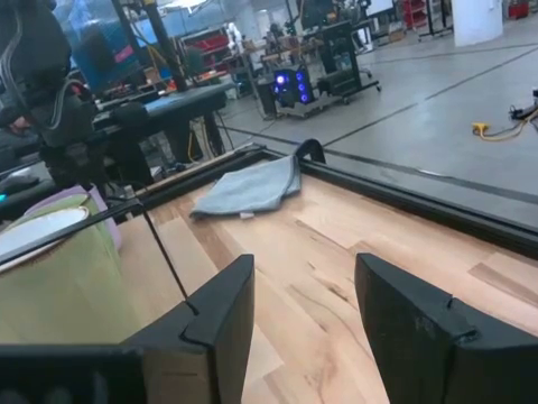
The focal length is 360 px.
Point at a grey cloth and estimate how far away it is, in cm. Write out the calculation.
Position in the image: (250, 191)
Edge pixels: (194, 207), (300, 177)
Size in pixels = sqrt((300 - 194)^2 + (207 - 177)^2) = 110 px
Actual size ≈ 18.8 cm
Depth = focal length * actual size / size in pixels = 360 * 18.8 / 110 = 61.5 cm
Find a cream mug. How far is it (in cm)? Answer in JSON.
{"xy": [50, 299], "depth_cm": 21.8}
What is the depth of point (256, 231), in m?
0.515
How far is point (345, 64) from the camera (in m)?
4.697
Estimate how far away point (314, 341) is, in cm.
30.6
